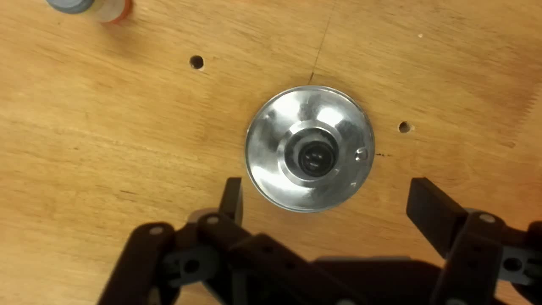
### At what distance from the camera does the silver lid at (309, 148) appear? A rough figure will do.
20 cm

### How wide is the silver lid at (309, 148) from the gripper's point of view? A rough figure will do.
9 cm

